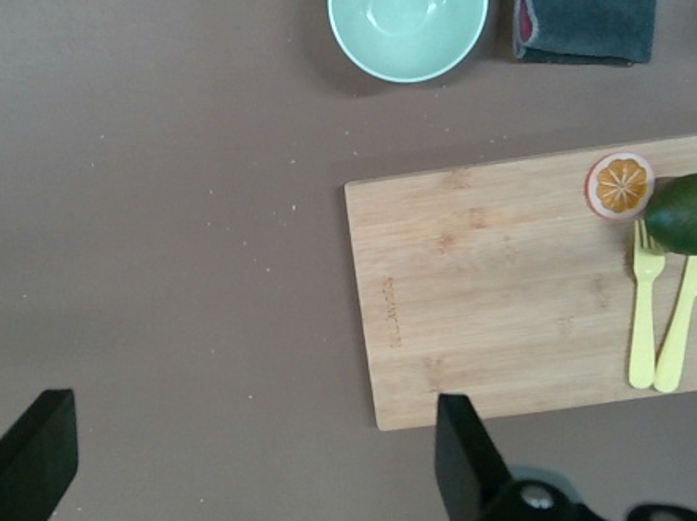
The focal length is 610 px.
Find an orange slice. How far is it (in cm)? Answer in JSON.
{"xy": [620, 182], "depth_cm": 51.6}
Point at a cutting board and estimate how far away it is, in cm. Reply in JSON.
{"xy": [493, 278], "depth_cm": 54.0}
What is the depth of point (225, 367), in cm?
57.9
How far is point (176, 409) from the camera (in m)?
0.59
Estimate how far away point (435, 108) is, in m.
0.53
